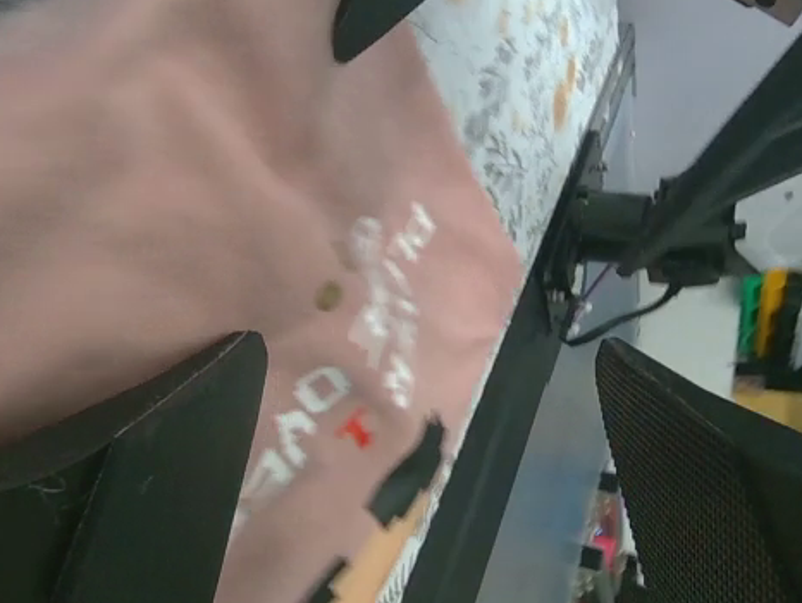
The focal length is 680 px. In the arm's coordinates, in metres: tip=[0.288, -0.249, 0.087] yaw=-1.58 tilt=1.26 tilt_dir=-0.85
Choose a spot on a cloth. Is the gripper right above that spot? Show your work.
Cloth: pixel (143, 169)
Where the gripper would land: (285, 328)
Error right in the picture: about -0.038 m
Error up in the picture: about 0.040 m
Picture right, in the arm's axes = (cos(yaw), sin(yaw)) = (cos(-1.58), sin(-1.58)) = (-0.009, -1.000)
Picture up, in the arm's axes = (-sin(yaw), cos(yaw)) = (1.000, -0.009)
Move = error right * picture right + error up * picture up = -0.038 * (-0.009, -1.000) + 0.040 * (1.000, -0.009) = (0.040, 0.038) m
New position = tip + move = (0.288, -0.249) + (0.040, 0.038) = (0.328, -0.211) m
Length of the move = sqrt(0.040^2 + 0.038^2) = 0.055 m
Lined up (within 0.02 m)? 0.055 >= 0.02, so no
